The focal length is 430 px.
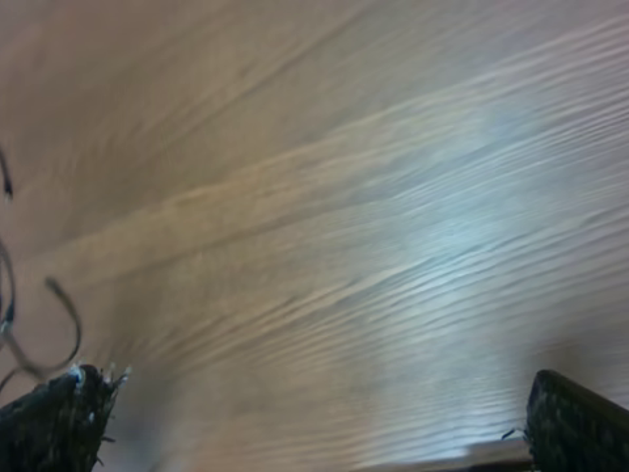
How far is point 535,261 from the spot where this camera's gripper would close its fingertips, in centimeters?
35.6

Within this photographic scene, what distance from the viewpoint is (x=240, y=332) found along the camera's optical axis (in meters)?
0.512

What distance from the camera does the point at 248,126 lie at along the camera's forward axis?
518 millimetres

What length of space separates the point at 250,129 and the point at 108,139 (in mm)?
239

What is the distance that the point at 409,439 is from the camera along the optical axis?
0.428 metres

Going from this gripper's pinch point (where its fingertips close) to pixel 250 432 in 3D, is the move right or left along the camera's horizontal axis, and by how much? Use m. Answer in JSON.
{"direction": "left", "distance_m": 0.077}

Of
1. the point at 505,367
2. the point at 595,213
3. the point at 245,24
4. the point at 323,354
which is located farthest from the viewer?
the point at 245,24

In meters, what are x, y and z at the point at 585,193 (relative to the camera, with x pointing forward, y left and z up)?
(0.373, -0.243, 0.038)

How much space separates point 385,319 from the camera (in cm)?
44.3

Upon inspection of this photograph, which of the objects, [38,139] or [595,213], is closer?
[595,213]

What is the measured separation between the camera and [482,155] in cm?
40.9

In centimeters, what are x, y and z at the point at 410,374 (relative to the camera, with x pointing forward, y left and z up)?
(43.0, -9.8, -14.1)

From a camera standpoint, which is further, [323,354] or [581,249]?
[323,354]

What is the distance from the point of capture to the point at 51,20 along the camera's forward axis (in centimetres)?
67.2

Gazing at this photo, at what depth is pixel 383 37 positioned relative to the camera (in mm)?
454

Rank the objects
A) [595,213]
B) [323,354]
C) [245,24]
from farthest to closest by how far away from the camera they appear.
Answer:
[245,24] > [323,354] > [595,213]

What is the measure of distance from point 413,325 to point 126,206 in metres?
0.418

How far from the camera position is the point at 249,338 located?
50.7 cm

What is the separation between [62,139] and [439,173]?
565mm

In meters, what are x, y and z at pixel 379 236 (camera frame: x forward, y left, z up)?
(0.448, -0.069, -0.001)

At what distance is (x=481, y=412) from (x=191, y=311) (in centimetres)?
35.2

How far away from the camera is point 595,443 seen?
2.87 inches

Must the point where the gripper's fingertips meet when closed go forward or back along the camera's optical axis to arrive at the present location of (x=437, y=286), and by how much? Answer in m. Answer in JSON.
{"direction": "forward", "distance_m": 0.328}

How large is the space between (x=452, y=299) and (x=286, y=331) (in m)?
0.189

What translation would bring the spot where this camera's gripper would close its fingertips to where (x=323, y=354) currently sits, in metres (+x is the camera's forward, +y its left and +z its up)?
(0.374, -0.008, -0.096)

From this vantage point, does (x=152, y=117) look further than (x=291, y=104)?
Yes

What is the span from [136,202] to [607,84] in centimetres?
55.6
